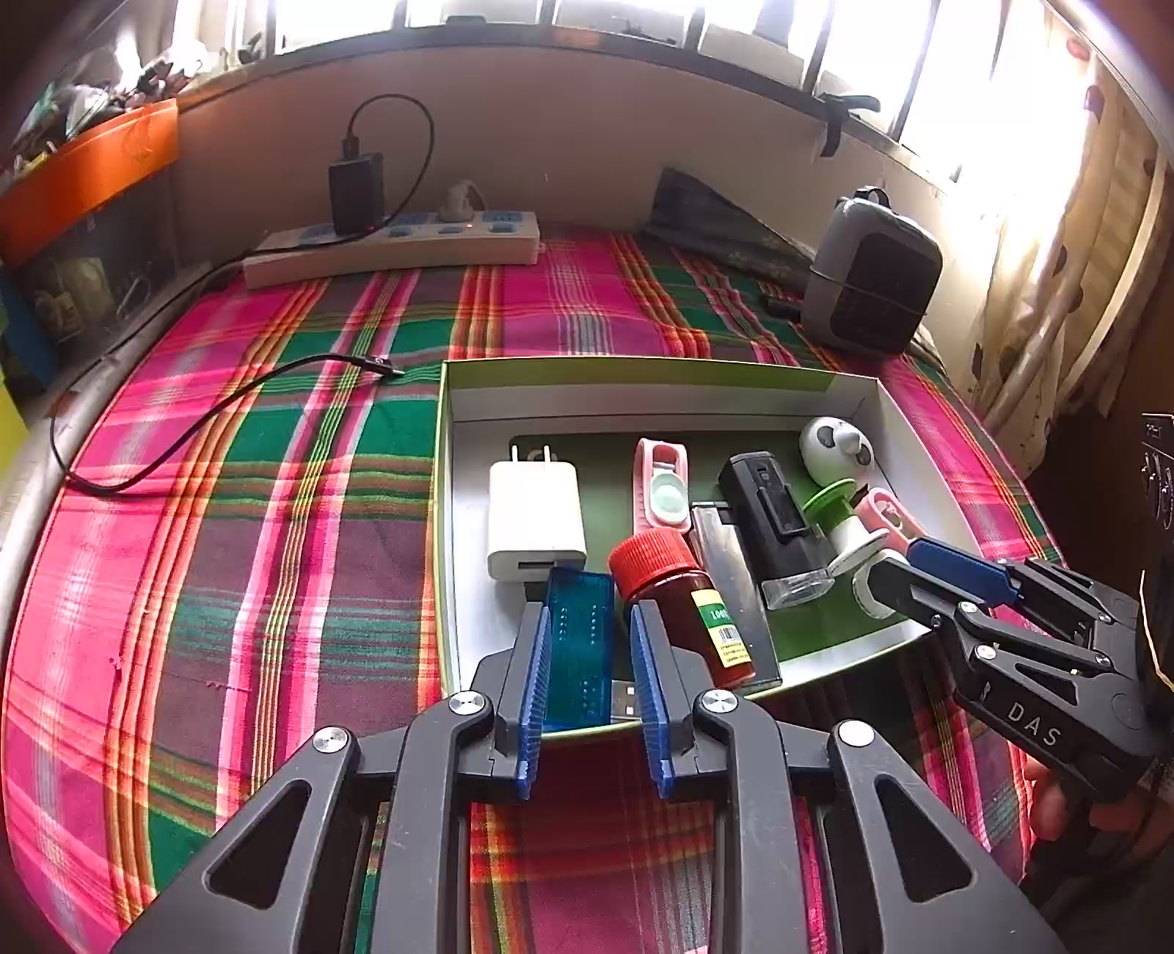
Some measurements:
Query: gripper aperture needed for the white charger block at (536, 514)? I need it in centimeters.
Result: 3.2 centimetres
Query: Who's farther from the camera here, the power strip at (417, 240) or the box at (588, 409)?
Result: the power strip
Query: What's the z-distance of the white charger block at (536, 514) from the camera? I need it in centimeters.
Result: 15.2 centimetres
